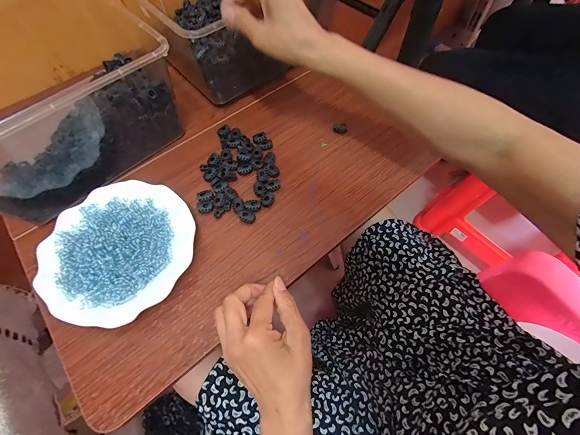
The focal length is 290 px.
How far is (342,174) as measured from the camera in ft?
1.397

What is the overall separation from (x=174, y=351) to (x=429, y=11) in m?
0.602

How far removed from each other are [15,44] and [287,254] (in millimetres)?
571

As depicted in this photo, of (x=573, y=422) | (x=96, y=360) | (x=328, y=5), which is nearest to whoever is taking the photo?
(x=573, y=422)

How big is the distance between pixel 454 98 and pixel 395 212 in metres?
0.866

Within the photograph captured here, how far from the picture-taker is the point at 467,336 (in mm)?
418

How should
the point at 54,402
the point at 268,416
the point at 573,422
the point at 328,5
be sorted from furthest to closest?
the point at 328,5 > the point at 54,402 > the point at 268,416 > the point at 573,422

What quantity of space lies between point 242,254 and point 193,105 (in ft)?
0.947

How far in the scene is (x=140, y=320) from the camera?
340 mm

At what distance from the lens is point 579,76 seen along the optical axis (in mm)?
463

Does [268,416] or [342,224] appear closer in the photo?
[268,416]

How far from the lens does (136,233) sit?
360 mm

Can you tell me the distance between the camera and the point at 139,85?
40.1 centimetres

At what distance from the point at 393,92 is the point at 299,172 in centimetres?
17.0

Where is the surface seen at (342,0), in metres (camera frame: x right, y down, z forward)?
(0.102, -0.420, 0.557)

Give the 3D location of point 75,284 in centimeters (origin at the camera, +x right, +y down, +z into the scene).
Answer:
(-24.7, 7.8, 33.1)

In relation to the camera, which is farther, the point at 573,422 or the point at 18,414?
the point at 18,414

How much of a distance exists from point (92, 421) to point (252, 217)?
0.273 meters

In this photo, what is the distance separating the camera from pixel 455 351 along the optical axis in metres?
0.405

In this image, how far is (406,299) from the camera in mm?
472

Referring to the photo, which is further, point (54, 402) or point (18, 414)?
point (54, 402)

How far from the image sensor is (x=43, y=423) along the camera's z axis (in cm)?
36.6

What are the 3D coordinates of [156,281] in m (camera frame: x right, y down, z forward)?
(-0.159, 0.076, 0.343)
